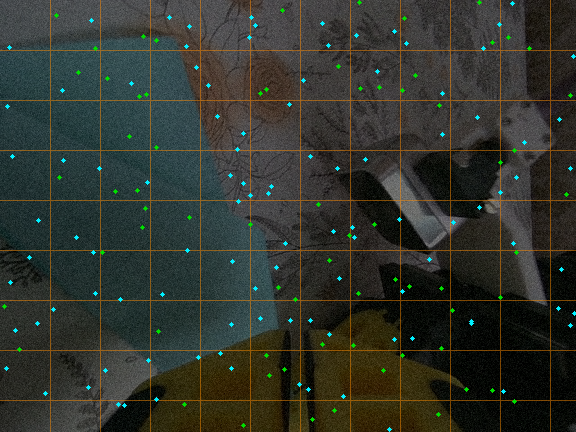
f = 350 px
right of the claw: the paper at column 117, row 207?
nope

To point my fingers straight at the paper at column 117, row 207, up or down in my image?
Shift up, then it points at the paper at column 117, row 207.

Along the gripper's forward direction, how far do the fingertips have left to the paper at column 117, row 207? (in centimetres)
1.7 cm.

